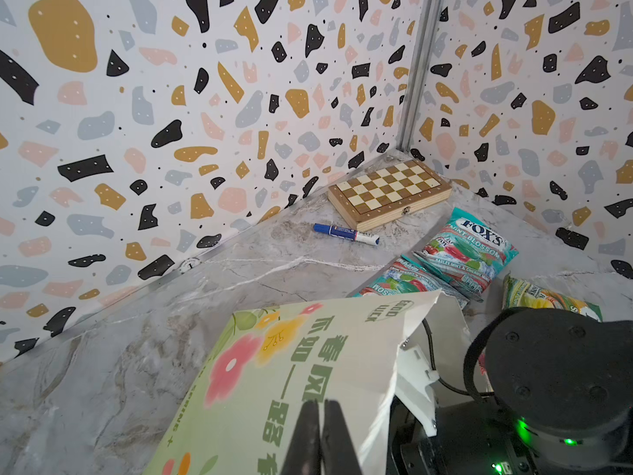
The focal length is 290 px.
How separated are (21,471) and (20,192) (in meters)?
0.303

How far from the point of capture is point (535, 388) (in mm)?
133

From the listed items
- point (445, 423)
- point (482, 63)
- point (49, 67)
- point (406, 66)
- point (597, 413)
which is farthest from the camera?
point (406, 66)

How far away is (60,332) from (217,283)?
9.74 inches

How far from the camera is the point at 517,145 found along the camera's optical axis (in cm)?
61.6

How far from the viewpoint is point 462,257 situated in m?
0.491

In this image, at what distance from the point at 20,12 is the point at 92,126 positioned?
106 mm

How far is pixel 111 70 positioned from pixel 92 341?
350mm

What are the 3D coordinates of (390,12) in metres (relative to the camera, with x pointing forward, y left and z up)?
(0.571, -0.141, 0.399)

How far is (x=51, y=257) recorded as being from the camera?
1.351 feet

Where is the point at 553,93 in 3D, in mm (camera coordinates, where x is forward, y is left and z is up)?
(538, -439, 247)

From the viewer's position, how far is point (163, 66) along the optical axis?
0.388m

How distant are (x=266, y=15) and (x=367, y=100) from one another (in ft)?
0.946

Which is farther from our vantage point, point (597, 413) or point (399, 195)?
point (399, 195)

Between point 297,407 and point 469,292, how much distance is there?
0.400 meters

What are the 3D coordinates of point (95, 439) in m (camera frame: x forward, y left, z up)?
(0.356, 0.270, -0.232)

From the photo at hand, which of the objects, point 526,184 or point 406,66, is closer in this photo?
point 526,184

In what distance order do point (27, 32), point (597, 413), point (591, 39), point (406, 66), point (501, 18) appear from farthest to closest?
point (406, 66), point (501, 18), point (591, 39), point (27, 32), point (597, 413)

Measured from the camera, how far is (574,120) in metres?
0.532

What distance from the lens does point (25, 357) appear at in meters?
0.441

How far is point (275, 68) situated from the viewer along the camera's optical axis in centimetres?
48.5

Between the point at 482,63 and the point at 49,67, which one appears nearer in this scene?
the point at 49,67

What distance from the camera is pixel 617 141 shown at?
50.0cm
